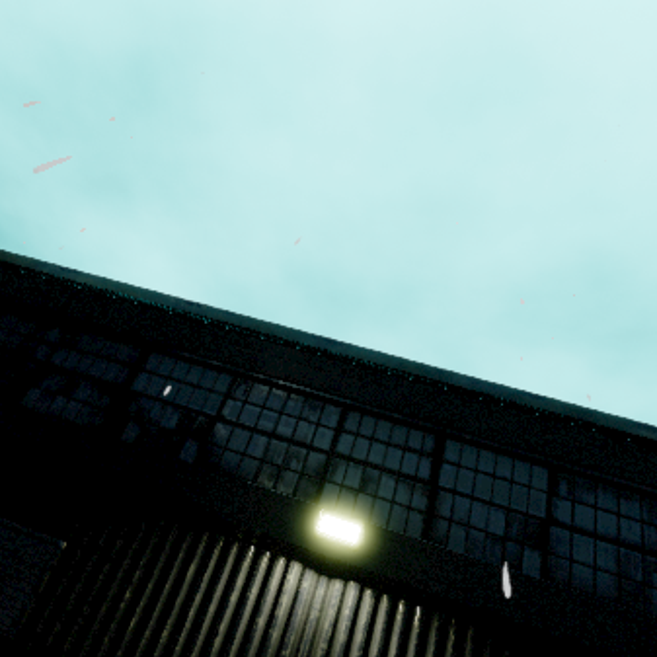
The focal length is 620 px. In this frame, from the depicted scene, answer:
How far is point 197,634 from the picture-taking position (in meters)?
5.77

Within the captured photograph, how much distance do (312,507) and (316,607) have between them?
104 centimetres

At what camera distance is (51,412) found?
7303mm

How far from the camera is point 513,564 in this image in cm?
680

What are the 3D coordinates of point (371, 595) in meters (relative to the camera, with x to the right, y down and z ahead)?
(0.41, 2.67, 6.24)

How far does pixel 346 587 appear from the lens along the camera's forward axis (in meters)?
6.26

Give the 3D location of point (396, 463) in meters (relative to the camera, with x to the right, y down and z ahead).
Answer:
(0.77, 1.58, 7.42)

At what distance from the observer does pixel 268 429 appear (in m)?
7.51

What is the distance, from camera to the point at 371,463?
7.39 m

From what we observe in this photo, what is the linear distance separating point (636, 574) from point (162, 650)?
4896mm

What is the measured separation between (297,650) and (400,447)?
8.67 ft

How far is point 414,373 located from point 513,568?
2.44 meters

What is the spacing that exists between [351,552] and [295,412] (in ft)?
6.20

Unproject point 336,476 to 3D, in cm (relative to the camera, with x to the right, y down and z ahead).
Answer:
(7, 172, 721)

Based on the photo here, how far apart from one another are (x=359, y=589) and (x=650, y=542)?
3232mm

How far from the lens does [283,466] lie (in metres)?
7.21

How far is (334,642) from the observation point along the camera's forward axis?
591 cm

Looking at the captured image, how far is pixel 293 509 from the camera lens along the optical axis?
265 inches
